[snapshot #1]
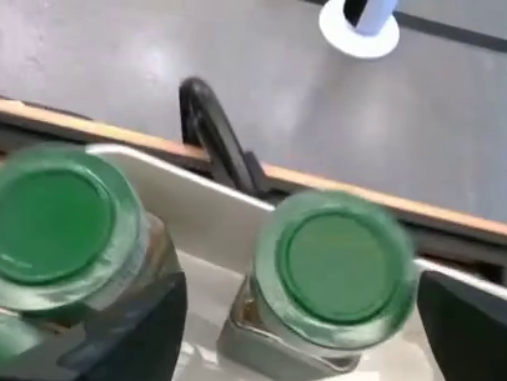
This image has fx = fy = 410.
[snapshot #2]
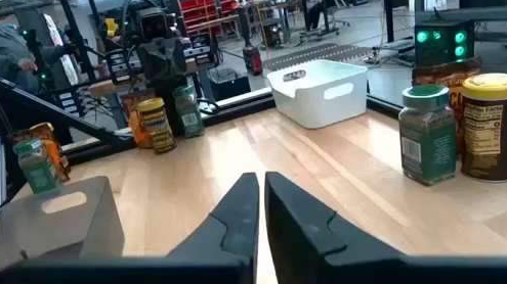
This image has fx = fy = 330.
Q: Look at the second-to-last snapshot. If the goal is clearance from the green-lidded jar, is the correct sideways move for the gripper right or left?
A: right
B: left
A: A
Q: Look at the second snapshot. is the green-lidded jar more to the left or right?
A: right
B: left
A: A
